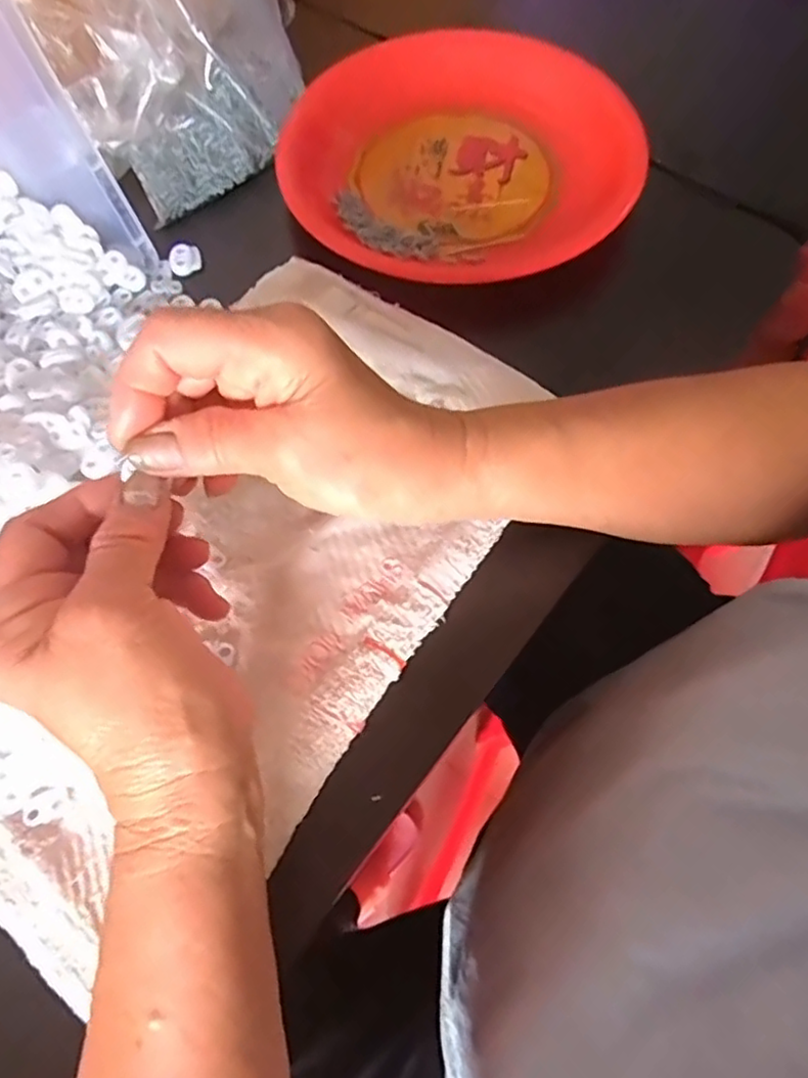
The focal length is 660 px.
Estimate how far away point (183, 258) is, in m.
0.417
